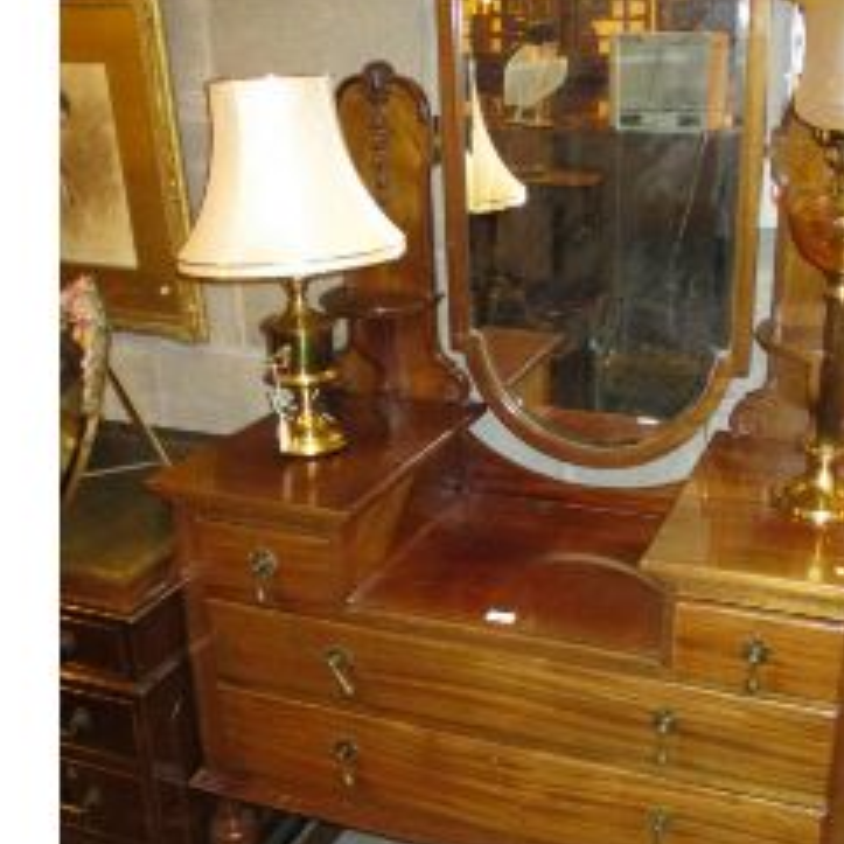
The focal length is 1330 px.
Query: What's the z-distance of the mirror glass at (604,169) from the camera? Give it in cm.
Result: Close to 193.7 cm.
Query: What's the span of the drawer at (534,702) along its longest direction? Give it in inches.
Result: Around 32.9 in long.
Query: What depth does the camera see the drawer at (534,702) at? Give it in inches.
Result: Maybe 70.7 in.
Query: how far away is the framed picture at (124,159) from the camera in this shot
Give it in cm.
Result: Close to 230.6 cm.
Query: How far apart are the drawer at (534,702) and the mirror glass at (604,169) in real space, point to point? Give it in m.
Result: Close to 0.768 m.
